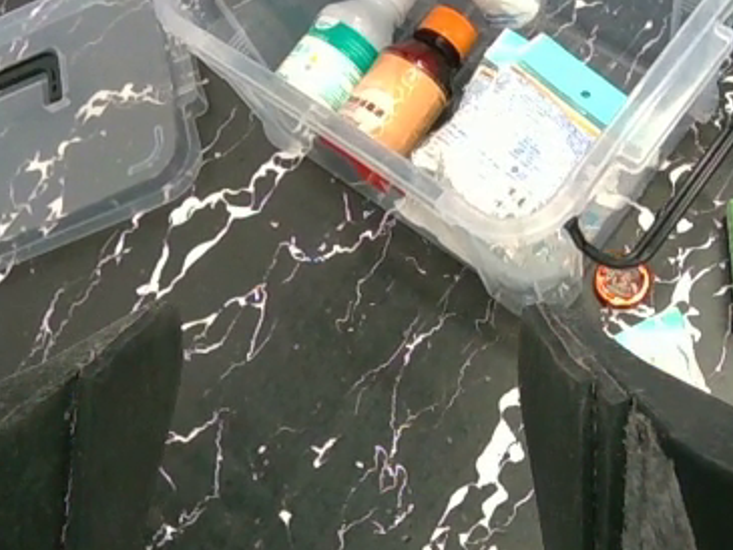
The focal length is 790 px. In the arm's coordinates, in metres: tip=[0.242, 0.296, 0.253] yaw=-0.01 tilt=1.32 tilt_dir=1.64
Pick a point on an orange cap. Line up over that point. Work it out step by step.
Orange cap: at (440, 21)
Going straight down, the gripper lands at: (510, 474)
Error right in the image ≈ -0.014 m
Error up in the image ≈ 0.222 m
Image right, in the arm's axes = (cos(yaw), sin(yaw)) = (cos(-0.01), sin(-0.01)) = (1.000, -0.010)
Image up, in the arm's axes = (-sin(yaw), cos(yaw)) = (0.010, 1.000)
Move = error right * image right + error up * image up = -0.014 * (1.000, -0.010) + 0.222 * (0.010, 1.000) = (-0.012, 0.222) m
New position = tip + move = (0.242, 0.296) + (-0.012, 0.222) = (0.230, 0.518) m
Length of the move = sqrt((-0.012)^2 + 0.222^2) = 0.222 m
Already lined up (within 0.02 m)? 0.222 >= 0.02, so no
